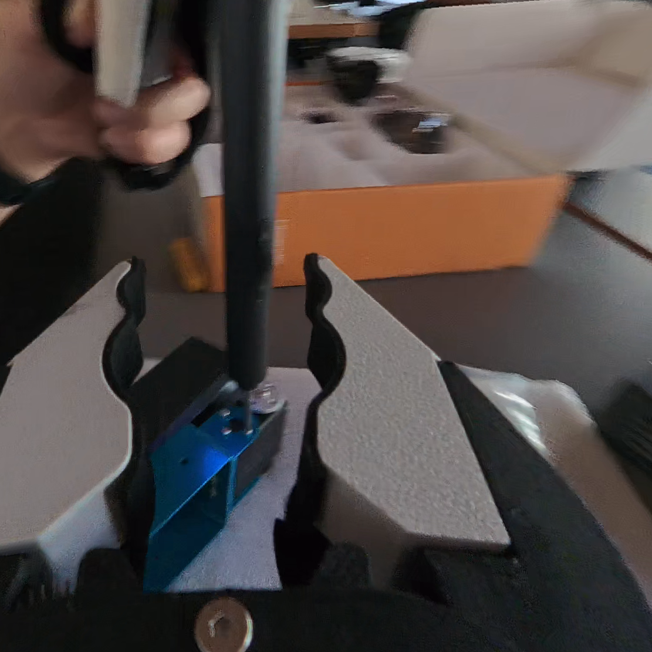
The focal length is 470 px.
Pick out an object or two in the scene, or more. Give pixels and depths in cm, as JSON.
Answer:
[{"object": "screwdriver", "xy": [247, 132], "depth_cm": 12.0}, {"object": "blue metal bracket", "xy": [193, 486], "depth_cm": 18.1}, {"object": "orange box", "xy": [400, 224], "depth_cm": 38.3}]

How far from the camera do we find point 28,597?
56 millimetres

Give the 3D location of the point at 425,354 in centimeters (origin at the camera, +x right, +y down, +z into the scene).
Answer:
(1.8, 0.5, 10.1)

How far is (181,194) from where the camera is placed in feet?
1.67

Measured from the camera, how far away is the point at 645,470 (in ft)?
0.98

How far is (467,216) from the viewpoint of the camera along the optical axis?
40.0 cm

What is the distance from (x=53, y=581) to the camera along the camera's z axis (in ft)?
0.20

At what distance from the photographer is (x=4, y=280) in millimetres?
318

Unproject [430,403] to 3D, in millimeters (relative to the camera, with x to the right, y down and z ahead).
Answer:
(17, 13, 89)

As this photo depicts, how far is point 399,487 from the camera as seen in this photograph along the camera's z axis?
74mm

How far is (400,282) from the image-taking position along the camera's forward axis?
417 mm

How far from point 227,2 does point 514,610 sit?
0.398 feet
